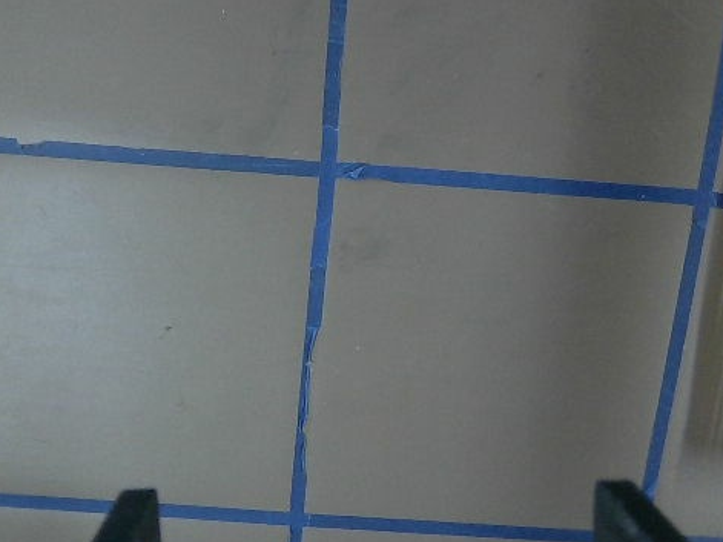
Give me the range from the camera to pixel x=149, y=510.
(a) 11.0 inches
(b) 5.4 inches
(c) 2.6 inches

(b)

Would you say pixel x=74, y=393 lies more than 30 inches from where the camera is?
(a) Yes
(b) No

(b)

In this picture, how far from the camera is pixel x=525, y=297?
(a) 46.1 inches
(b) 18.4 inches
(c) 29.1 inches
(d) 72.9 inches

(b)

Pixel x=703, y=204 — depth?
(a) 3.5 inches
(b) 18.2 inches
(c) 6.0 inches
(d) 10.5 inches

(b)

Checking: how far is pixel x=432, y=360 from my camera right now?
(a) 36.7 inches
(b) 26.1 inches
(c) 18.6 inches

(c)

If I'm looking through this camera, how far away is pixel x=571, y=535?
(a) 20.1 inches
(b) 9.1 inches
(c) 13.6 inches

(a)

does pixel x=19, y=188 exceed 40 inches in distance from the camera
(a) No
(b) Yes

(a)

